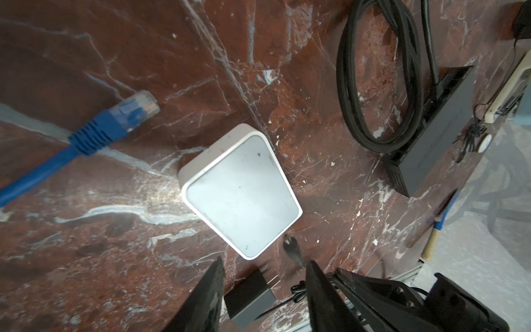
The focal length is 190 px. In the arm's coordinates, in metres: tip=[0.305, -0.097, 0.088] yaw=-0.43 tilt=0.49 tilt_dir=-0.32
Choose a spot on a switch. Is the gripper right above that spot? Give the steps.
Switch: at (241, 189)
Where the gripper would land: (226, 208)
Error right in the picture ≈ 0.013 m
Error up in the picture ≈ 0.012 m
Picture right, in the arm's axes = (cos(yaw), sin(yaw)) = (cos(-0.43), sin(-0.43)) = (0.909, -0.417)
Picture up, in the arm's axes = (-sin(yaw), cos(yaw)) = (0.417, 0.909)
Move = error right · picture right + error up · picture up = 0.013 · (0.909, -0.417) + 0.012 · (0.417, 0.909) = (0.017, 0.005) m
Target = tip + move = (0.305, -0.097) + (0.017, 0.005) = (0.322, -0.092) m
Length of the move = √(0.017² + 0.005²) = 0.018 m
Lined up (within 0.02 m)? 0.018 < 0.02, so yes
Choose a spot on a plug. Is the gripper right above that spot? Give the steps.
Plug: at (292, 248)
Where the gripper would land: (226, 208)
Error right in the picture ≈ 0.088 m
Error up in the picture ≈ -0.106 m
Picture right, in the arm's axes = (cos(yaw), sin(yaw)) = (cos(-0.43), sin(-0.43)) = (0.909, -0.417)
Picture up, in the arm's axes = (-sin(yaw), cos(yaw)) = (0.417, 0.909)
Move = error right · picture right + error up · picture up = 0.088 · (0.909, -0.417) + (-0.106) · (0.417, 0.909) = (0.036, -0.133) m
Target = tip + move = (0.305, -0.097) + (0.036, -0.133) = (0.341, -0.230) m
Length of the move = √(0.036² + (-0.133)²) = 0.138 m
Lined up (within 0.02 m)? 0.138 ≥ 0.02, so no
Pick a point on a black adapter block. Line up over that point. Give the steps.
Black adapter block: at (248, 299)
Where the gripper would land: (226, 208)
Error right in the picture ≈ 0.016 m
Error up in the picture ≈ -0.119 m
Picture right, in the arm's axes = (cos(yaw), sin(yaw)) = (cos(-0.43), sin(-0.43)) = (0.909, -0.417)
Picture up, in the arm's axes = (-sin(yaw), cos(yaw)) = (0.417, 0.909)
Move = error right · picture right + error up · picture up = 0.016 · (0.909, -0.417) + (-0.119) · (0.417, 0.909) = (-0.035, -0.115) m
Target = tip + move = (0.305, -0.097) + (-0.035, -0.115) = (0.270, -0.212) m
Length of the move = √((-0.035)² + (-0.115)²) = 0.120 m
Lined up already (within 0.02 m)? 0.120 ≥ 0.02, so no
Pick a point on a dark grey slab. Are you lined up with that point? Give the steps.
Dark grey slab: at (440, 129)
Where the gripper would land: (226, 208)
Error right in the picture ≈ 0.316 m
Error up in the picture ≈ 0.022 m
Picture right, in the arm's axes = (cos(yaw), sin(yaw)) = (cos(-0.43), sin(-0.43)) = (0.909, -0.417)
Picture up, in the arm's axes = (-sin(yaw), cos(yaw)) = (0.417, 0.909)
Move = error right · picture right + error up · picture up = 0.316 · (0.909, -0.417) + 0.022 · (0.417, 0.909) = (0.296, -0.112) m
Target = tip + move = (0.305, -0.097) + (0.296, -0.112) = (0.601, -0.209) m
Length of the move = √(0.296² + (-0.112)²) = 0.316 m
Lined up (within 0.02 m)? 0.316 ≥ 0.02, so no
